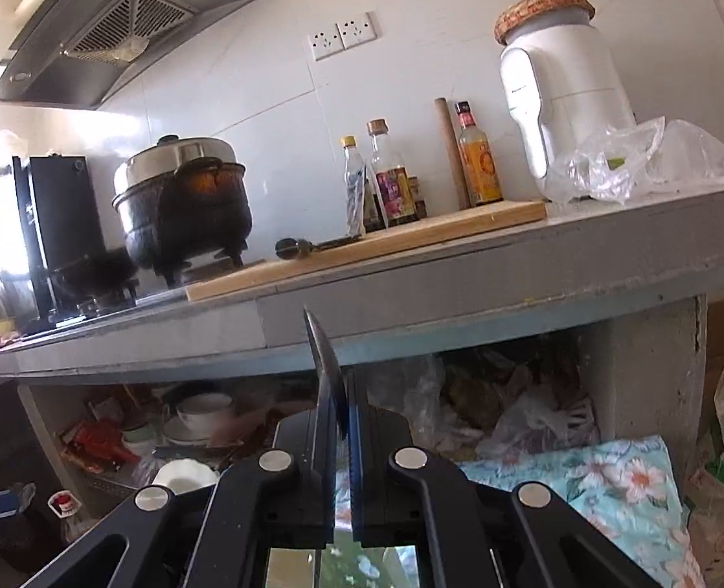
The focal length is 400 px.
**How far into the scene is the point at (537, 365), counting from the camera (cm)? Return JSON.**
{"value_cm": 71.5}

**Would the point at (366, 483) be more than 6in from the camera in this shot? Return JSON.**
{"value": false}

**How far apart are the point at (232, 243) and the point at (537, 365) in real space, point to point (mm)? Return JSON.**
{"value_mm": 640}

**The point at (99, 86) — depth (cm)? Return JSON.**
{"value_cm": 104.2}

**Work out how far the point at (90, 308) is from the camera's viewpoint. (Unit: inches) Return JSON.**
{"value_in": 28.4}

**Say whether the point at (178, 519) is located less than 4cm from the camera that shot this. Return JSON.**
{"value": false}

